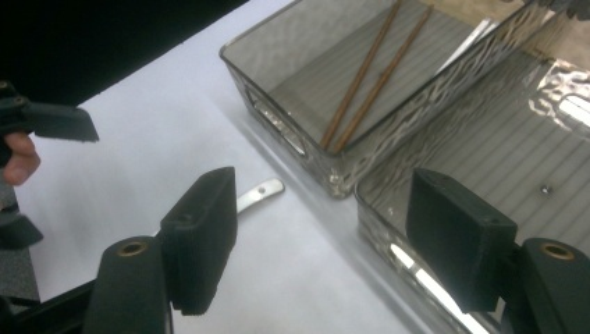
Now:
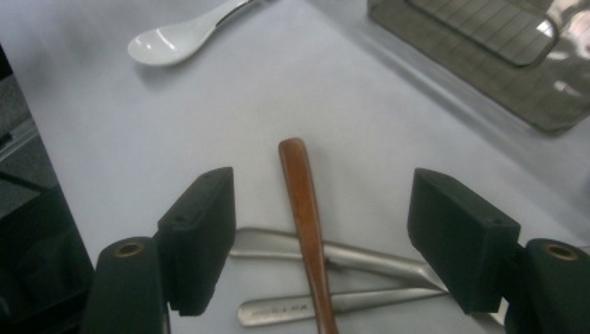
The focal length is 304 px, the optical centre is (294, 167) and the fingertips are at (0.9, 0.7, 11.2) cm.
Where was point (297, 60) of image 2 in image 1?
[292, 274]
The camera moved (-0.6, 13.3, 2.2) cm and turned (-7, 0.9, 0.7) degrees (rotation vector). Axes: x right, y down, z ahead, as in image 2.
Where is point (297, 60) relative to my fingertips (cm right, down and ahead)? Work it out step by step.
Match in image 1: (292, 274)
Lens distortion: small
Without the rotation = (292, 274) rotated by (7, -0.9, -0.7) degrees = (288, 234)
Disparity in y = 234 − 60 = 174 px
Pixels from centre = 234 − 167 = 67 px
Depth = (focal length × move down − pixels from centre × move ahead) ÷ disparity = (304 × 13.3 − 67 × 2.2) ÷ 174 = (4043.2 − 147.4) ÷ 174 = 3895.8 ÷ 174 = 22.4 cm
Right of the camera = (x − centre x) × depth ÷ focal length = (297 − 294) × 22.4 ÷ 304 = 0.2 cm
Down from the camera = (y − centre y) × depth ÷ focal length = (60 − 167) × 22.4 ÷ 304 = -7.9 cm
Offset = (right, down, depth) − fingertips = (0.2, -7.9, 22.4) − (0.9, 0.7, 11.2) = (-0.7, -8.6, 11.2) cm
Between the fingers? no
